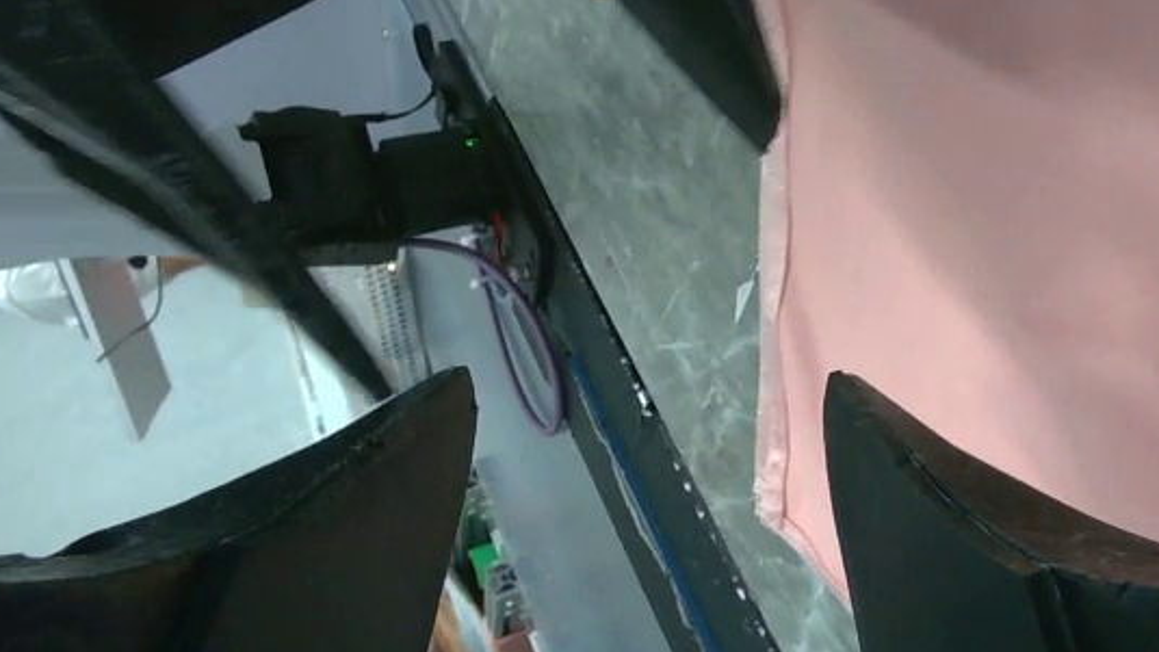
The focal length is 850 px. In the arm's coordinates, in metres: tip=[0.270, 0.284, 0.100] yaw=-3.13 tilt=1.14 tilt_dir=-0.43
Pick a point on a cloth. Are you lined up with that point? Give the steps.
Cloth: at (1056, 213)
Where the gripper would land if it went straight down: (1022, 284)
Error right in the picture ≈ 0.004 m
Error up in the picture ≈ 0.019 m
Picture right, in the arm's axes = (cos(yaw), sin(yaw)) = (cos(-3.13), sin(-3.13)) = (-1.000, -0.012)
Picture up, in the arm's axes = (-sin(yaw), cos(yaw)) = (0.012, -1.000)
Move = error right × picture right + error up × picture up = 0.004 × (-1.000, -0.012) + 0.019 × (0.012, -1.000) = (-0.004, -0.019) m
Goal = tip + move = (0.270, 0.284) + (-0.004, -0.019) = (0.266, 0.265) m
Length of the move = √((-0.004)² + (-0.019)²) = 0.019 m
Lined up (within 0.02 m)? 0.019 < 0.02, so yes
